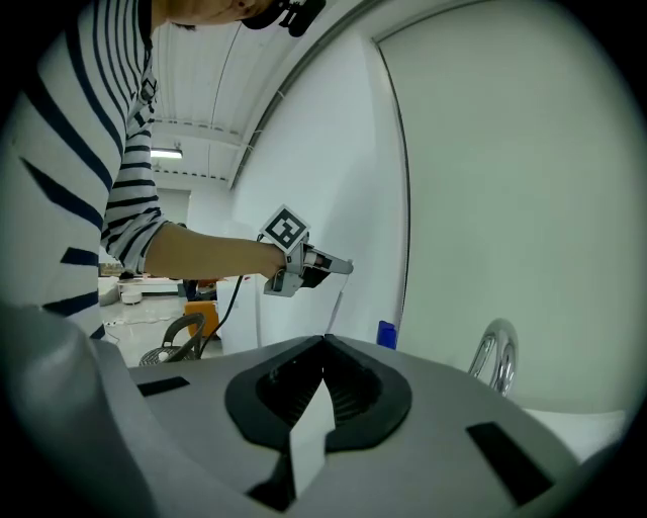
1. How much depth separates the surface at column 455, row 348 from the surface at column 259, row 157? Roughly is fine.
47 in
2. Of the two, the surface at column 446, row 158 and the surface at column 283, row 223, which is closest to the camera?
The surface at column 283, row 223
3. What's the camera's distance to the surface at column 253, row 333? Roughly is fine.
44 in
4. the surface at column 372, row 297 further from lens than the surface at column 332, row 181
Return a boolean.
False
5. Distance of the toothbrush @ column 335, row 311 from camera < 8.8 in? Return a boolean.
False
